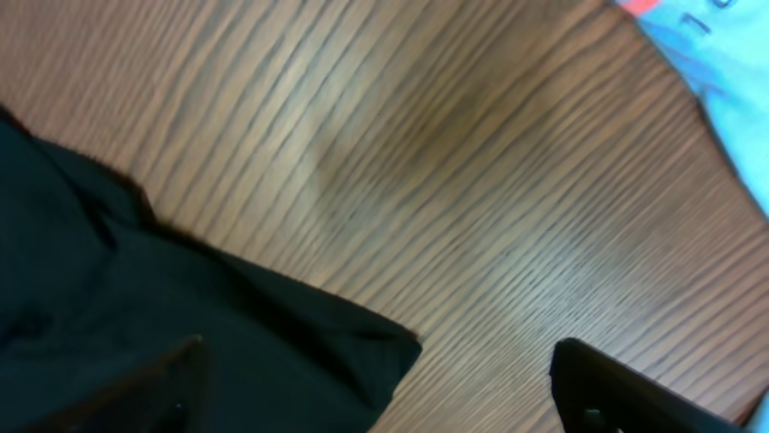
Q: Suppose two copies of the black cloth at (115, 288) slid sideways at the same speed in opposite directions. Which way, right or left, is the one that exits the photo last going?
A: Right
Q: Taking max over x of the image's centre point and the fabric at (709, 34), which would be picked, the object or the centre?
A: The object
